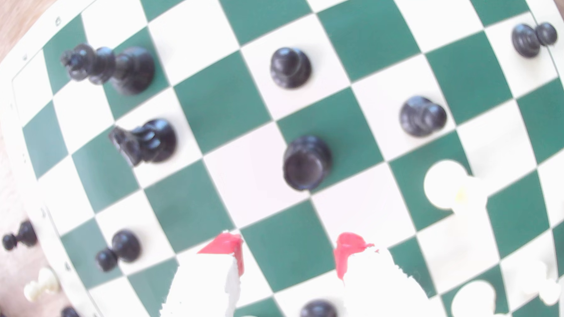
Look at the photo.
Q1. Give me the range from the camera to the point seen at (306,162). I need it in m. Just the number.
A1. 0.141

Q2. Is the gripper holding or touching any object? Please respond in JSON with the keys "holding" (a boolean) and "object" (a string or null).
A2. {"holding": false, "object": null}

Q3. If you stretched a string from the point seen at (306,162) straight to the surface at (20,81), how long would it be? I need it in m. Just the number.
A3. 0.197

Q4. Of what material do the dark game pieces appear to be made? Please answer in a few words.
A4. Apparently black plastic.

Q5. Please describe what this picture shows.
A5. The picture shows a close view from above of a green and white chessboard with black and white chess pieces on it, and two white gripper fingers with red tips reaching in from the bottom edge.

